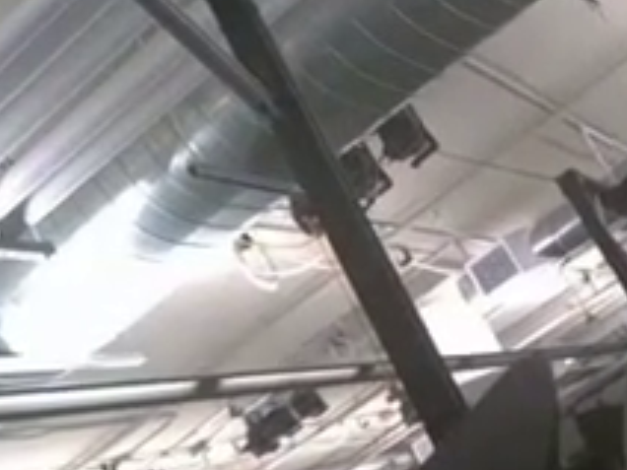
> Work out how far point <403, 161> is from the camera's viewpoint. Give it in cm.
339.9
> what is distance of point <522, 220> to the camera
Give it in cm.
450.0
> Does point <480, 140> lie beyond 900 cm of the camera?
no
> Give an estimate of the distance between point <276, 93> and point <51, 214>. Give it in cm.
252.7
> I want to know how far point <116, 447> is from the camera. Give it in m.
5.282
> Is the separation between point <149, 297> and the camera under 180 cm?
no
